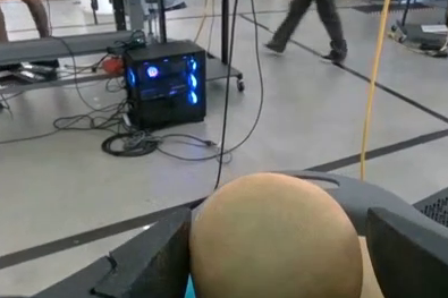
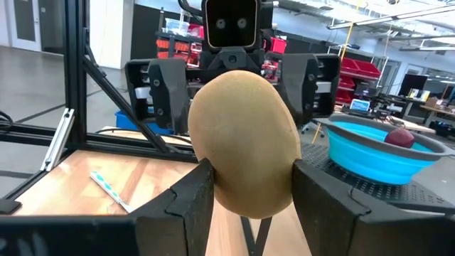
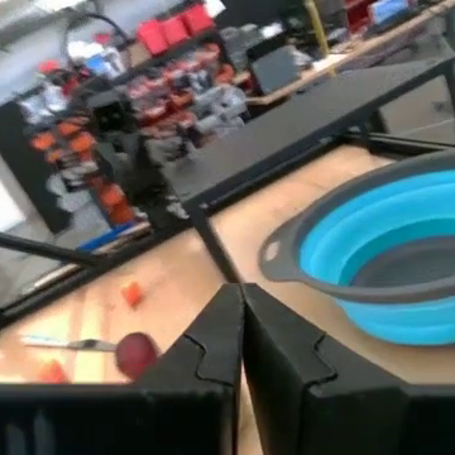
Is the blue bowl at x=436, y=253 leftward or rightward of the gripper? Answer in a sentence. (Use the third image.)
It's right for the blue bowl at x=436, y=253.
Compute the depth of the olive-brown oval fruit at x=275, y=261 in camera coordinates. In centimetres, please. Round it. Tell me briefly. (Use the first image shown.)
About 9 cm from the camera.
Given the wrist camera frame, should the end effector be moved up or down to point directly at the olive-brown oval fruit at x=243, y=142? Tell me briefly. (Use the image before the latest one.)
Up, toward the olive-brown oval fruit at x=243, y=142.
